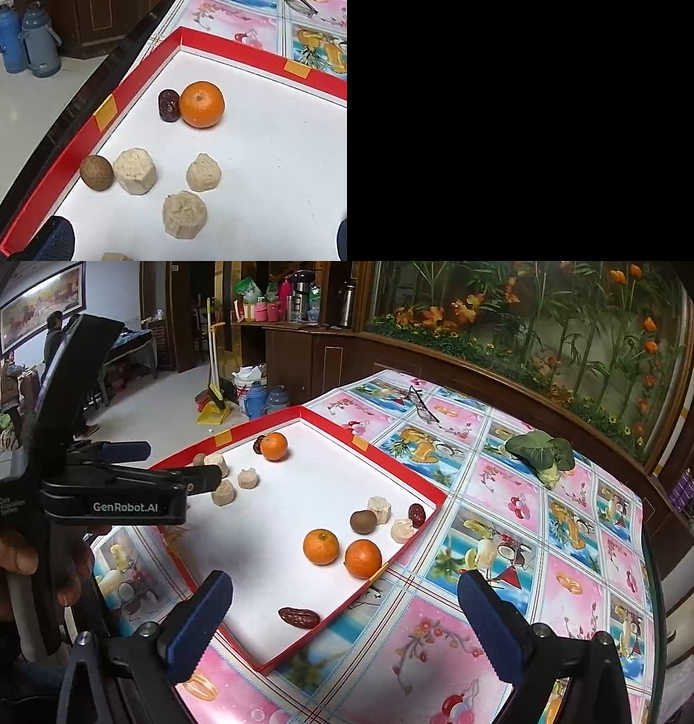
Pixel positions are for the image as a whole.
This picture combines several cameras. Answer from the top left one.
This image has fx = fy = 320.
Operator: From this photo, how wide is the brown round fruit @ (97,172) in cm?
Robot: Around 2.3 centimeters.
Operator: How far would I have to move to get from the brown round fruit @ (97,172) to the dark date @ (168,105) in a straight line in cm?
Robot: Around 7.9 centimeters.
